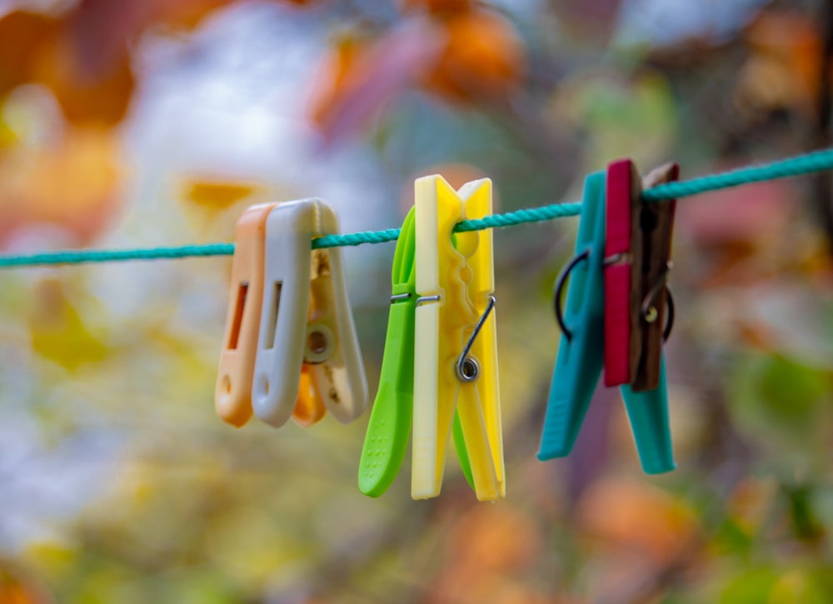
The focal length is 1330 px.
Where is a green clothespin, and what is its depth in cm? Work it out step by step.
Position in the image: (591, 351)
Opposite edges: (586, 179), (645, 471)
Apparent size = √((645 − 586)² + (471 − 179)²) = 298 px
True size ≈ 7.0 cm
Depth = focal length × true size ÷ apparent size = 1330 × 7.0 ÷ 298 = 31.2 cm
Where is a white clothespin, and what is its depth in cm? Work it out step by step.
Position in the image: (305, 319)
Opposite edges: (298, 201), (318, 402)
Apparent size = √((318 − 298)² + (402 − 201)²) = 202 px
True size ≈ 5.3 cm
Depth = focal length × true size ÷ apparent size = 1330 × 5.3 ÷ 202 = 34.9 cm
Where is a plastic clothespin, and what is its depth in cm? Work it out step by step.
Position in the image: (456, 340)
Opposite edges: (441, 177), (481, 500)
Apparent size = √((481 − 441)² + (500 − 177)²) = 325 px
True size ≈ 8.0 cm
Depth = focal length × true size ÷ apparent size = 1330 × 8.0 ÷ 325 = 32.7 cm
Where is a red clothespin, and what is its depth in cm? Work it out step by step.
Position in the image: (637, 276)
Opposite edges: (632, 162), (634, 391)
Apparent size = √((634 − 632)² + (391 − 162)²) = 229 px
True size ≈ 5.2 cm
Depth = focal length × true size ÷ apparent size = 1330 × 5.2 ÷ 229 = 30.2 cm
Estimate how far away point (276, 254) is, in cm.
34.6
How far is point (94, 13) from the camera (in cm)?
44.3
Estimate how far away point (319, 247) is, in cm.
34.7
